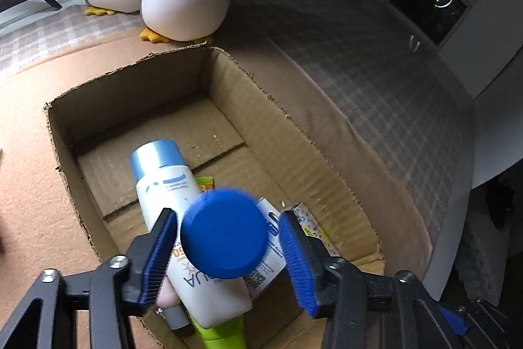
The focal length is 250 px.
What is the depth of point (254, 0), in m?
0.460
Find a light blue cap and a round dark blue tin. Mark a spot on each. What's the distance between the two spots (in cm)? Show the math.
Light blue cap: pixel (156, 158), depth ≈ 18.2 cm
Round dark blue tin: pixel (225, 235), depth ≈ 11.2 cm
Offset across the image ≈ 6.2 cm
Depth offset = 18.2 - 11.2 = 7.0 cm
Straight-line distance = √(offset across the image² + depth offset²) = √(6.2² + 7.0²) = 9.4 cm
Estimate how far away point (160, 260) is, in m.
0.088
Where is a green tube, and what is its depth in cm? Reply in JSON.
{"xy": [223, 341], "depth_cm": 12.7}
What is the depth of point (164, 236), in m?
0.099
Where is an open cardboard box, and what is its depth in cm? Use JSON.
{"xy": [235, 84], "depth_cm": 22.9}
